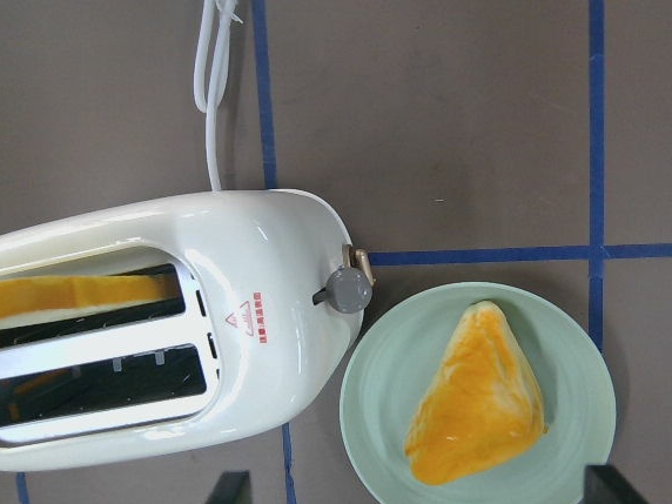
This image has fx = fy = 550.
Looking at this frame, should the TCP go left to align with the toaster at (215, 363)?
yes
